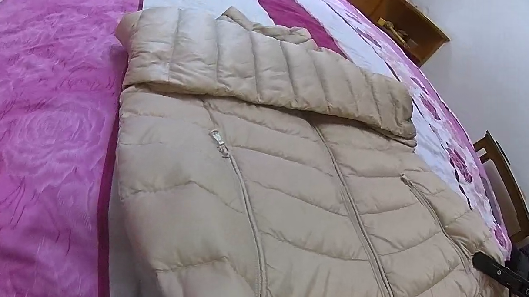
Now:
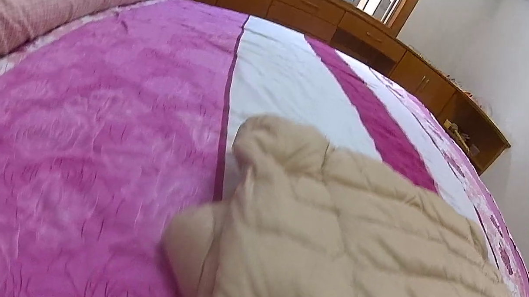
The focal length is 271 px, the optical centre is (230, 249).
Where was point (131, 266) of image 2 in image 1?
[83, 73]
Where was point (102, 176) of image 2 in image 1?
[61, 47]
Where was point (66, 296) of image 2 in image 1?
[45, 92]
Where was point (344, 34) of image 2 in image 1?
out of view
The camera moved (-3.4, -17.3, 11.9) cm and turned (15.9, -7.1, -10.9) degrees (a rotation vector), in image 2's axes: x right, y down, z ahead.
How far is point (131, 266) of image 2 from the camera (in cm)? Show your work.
In image 1: (83, 73)
Lens distortion: too large to triangulate
Depth ≈ 18.4 cm
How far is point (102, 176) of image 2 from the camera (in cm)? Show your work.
In image 1: (61, 47)
Lens distortion: too large to triangulate
Depth ≈ 21.8 cm
